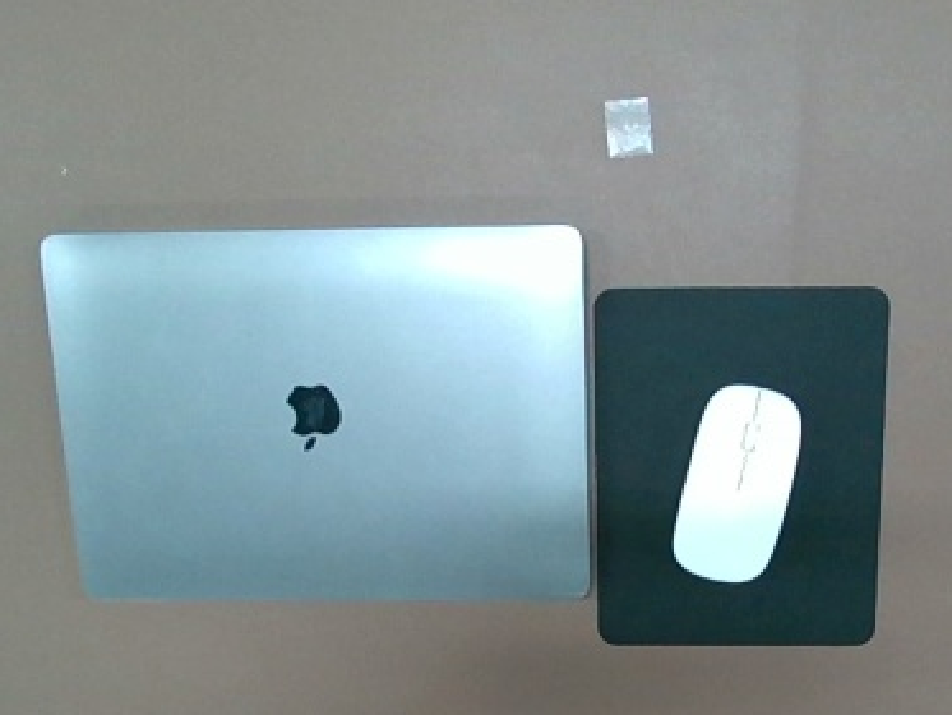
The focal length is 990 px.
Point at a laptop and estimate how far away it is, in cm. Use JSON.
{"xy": [312, 414], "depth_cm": 55.5}
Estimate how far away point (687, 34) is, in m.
0.516
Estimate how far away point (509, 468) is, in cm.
55.8
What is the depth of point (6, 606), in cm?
59.9
